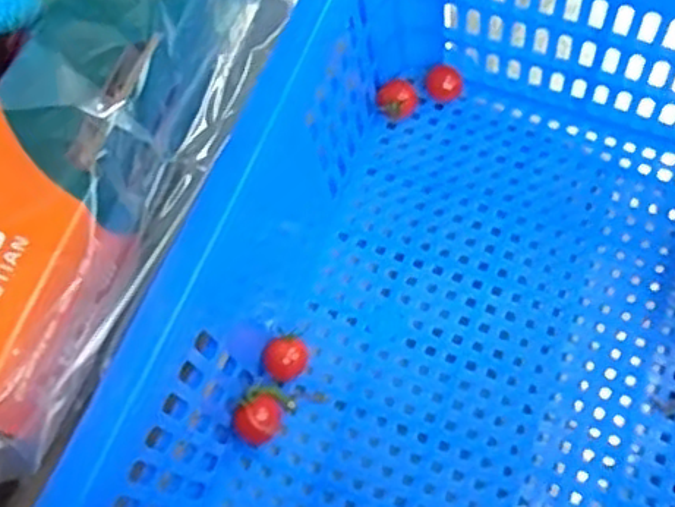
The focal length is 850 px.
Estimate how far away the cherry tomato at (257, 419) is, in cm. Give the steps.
Edges: (258, 394), (258, 446)
True size ≈ 3.0 cm
Size in pixels = 446 - 394 = 52 px
Distance = focal length * true size / size in pixels = 850 * 3.0 / 52 = 49.0 cm
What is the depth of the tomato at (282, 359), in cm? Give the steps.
Edges: (285, 334), (285, 383)
True size ≈ 2.9 cm
Size in pixels = 383 - 334 = 49 px
Distance = focal length * true size / size in pixels = 850 * 2.9 / 49 = 50.3 cm
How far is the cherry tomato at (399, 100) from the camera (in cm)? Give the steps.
Edges: (375, 99), (418, 99)
True size ≈ 3.0 cm
Size in pixels = 418 - 375 = 43 px
Distance = focal length * true size / size in pixels = 850 * 3.0 / 43 = 59.3 cm
